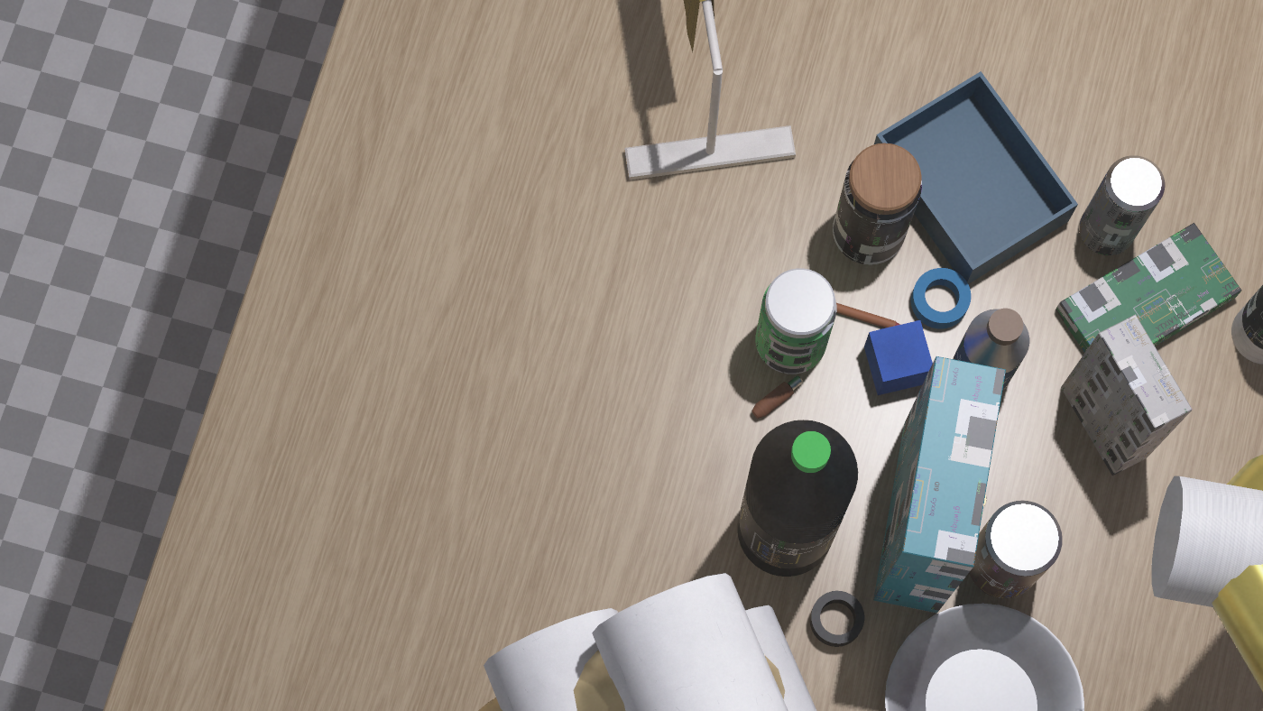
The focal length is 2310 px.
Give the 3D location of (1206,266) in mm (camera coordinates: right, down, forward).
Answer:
(535, -83, 2149)

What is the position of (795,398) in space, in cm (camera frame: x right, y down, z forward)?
(15.2, 4.0, 214.0)

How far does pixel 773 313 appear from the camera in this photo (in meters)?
2.028

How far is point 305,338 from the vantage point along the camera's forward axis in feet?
7.070

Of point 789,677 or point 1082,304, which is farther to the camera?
point 1082,304

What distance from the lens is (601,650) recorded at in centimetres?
163.7

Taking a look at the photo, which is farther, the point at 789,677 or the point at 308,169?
the point at 308,169

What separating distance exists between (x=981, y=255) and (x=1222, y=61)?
1.027ft

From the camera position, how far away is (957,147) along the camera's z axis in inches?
86.79

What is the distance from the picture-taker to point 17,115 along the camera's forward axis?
2.988 metres

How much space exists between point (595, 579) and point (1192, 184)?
0.682m

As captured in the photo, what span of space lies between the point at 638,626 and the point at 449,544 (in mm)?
529

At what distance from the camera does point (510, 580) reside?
6.868 feet

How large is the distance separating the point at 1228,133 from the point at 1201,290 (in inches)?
6.84

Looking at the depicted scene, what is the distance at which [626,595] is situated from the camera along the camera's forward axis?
2090 mm

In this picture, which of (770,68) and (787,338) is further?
(770,68)

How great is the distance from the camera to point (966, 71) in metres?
2.229
